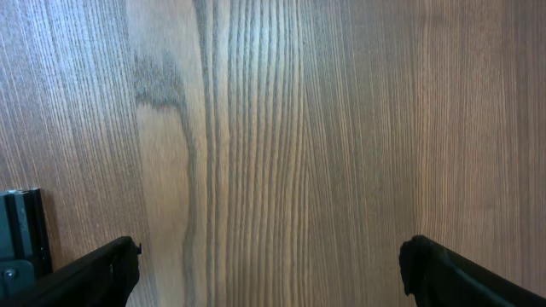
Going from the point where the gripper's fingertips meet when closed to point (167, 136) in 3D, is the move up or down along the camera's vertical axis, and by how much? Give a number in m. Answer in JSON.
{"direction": "up", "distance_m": 0.049}

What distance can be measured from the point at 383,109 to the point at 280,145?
0.367ft

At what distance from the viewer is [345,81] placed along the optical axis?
0.270 m

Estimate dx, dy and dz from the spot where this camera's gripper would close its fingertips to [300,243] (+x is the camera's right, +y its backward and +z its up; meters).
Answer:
(0.028, -0.182, -0.056)

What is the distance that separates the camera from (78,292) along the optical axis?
2.65 inches

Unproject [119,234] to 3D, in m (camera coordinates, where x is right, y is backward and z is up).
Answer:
(-0.139, -0.248, -0.073)

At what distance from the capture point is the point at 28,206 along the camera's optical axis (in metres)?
0.224

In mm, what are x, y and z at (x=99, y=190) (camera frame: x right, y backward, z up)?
(-154, -242, -32)

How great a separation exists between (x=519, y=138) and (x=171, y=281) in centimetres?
40.3

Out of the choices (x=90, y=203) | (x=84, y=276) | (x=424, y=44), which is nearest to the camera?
(x=84, y=276)

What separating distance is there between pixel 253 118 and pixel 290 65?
6.1 cm

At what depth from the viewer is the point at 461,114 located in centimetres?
29.5

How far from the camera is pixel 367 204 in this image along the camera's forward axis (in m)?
0.286

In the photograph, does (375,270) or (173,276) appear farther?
(375,270)

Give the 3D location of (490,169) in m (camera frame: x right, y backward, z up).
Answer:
(0.245, -0.308, -0.017)

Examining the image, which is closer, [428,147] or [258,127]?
[258,127]

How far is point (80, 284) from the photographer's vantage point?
0.223 feet

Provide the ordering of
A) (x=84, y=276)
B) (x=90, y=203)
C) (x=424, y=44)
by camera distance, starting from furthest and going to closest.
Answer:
(x=424, y=44) > (x=90, y=203) > (x=84, y=276)

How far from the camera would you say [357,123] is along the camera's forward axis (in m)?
0.276

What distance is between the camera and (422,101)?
28.6 cm

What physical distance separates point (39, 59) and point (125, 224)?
0.510ft

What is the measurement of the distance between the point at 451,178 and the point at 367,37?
178 millimetres

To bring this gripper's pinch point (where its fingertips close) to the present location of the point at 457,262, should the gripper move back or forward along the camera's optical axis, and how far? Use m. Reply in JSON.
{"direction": "back", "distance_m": 0.023}

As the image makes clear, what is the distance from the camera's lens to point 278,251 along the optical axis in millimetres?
275

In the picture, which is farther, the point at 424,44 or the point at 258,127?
the point at 424,44

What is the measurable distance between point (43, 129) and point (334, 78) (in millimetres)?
261

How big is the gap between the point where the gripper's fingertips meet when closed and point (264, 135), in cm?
17.4
